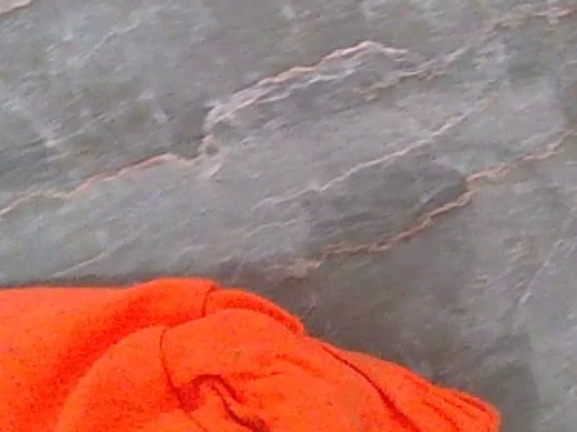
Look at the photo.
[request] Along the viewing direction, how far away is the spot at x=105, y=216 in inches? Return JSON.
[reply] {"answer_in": 5.4}
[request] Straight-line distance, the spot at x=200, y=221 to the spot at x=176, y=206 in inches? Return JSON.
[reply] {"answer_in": 0.2}
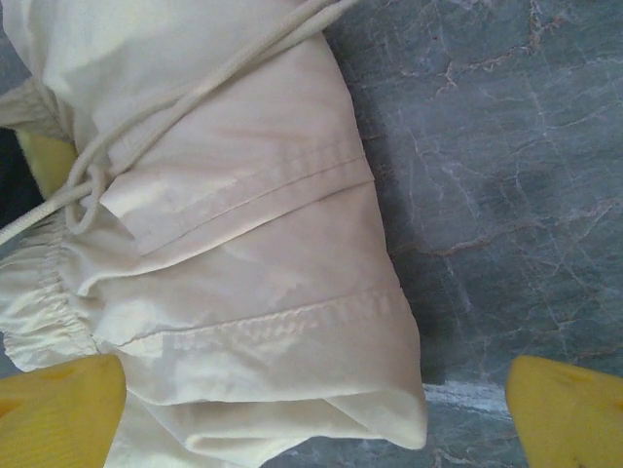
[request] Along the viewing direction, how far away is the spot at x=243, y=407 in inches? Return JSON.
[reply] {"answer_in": 6.3}
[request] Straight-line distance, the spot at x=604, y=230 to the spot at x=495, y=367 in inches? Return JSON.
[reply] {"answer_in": 2.5}
